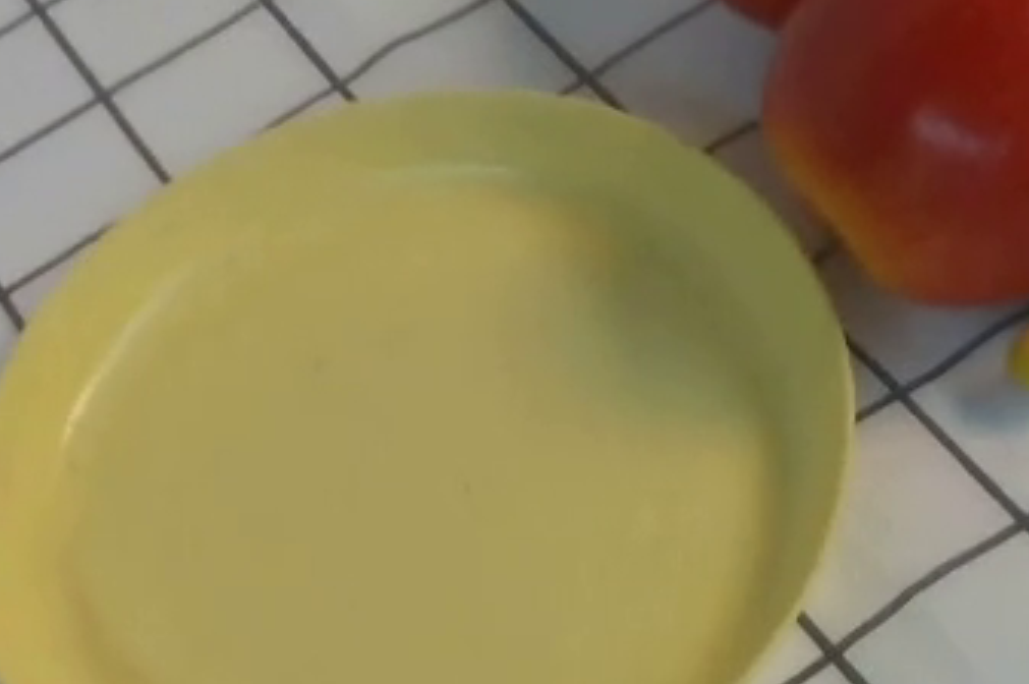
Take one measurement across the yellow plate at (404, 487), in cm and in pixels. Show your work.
Real size ≈ 18.5 cm
Edge pixels: (2, 682), (813, 277)
Size in the image = sqrt((813 - 2)^2 + (682 - 277)^2) = 907 px
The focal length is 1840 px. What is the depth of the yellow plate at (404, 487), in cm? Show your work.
Depth = focal length * real size / size in the image = 1840 * 18.5 / 907 = 37.5 cm
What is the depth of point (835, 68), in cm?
34.4
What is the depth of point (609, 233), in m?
0.414
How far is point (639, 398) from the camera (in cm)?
39.3
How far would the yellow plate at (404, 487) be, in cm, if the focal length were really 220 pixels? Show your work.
Depth = focal length * real size / size in the image = 220 * 18.5 / 907 = 4.5 cm
